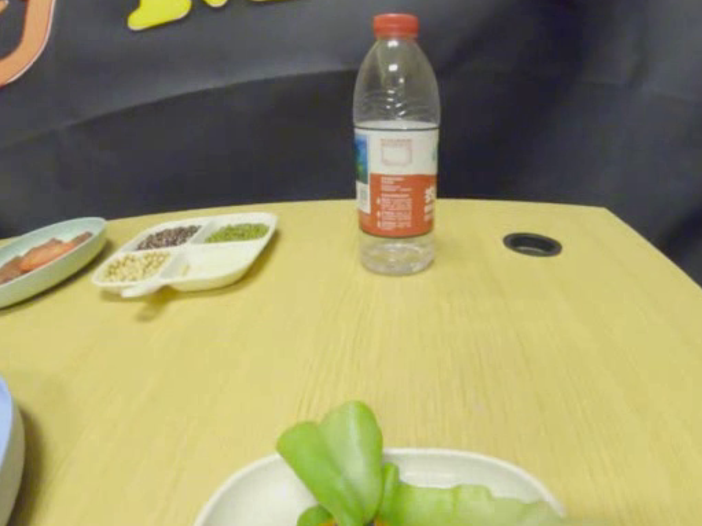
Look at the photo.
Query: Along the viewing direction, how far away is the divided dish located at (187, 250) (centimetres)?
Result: 40.5
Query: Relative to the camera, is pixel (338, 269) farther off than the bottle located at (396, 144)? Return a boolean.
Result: true
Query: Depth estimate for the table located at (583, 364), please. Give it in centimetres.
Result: 22.3
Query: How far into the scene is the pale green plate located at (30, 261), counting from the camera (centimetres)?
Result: 43.4
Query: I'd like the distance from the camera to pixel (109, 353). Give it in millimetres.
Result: 277
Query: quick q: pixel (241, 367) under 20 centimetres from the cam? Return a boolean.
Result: false
